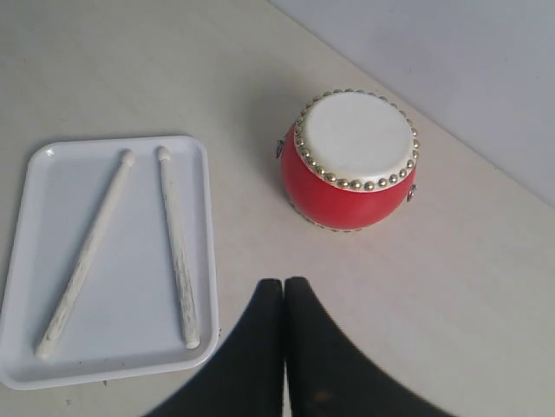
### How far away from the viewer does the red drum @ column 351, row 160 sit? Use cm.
Maybe 39.2 cm.

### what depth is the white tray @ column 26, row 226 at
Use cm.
About 44.1 cm.

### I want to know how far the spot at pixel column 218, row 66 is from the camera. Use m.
Somewhere near 0.592 m.

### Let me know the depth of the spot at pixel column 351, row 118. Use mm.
Depth: 419 mm.

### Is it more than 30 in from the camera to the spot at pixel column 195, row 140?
No.

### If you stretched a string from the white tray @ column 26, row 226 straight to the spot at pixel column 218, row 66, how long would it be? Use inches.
Roughly 12.2 in.

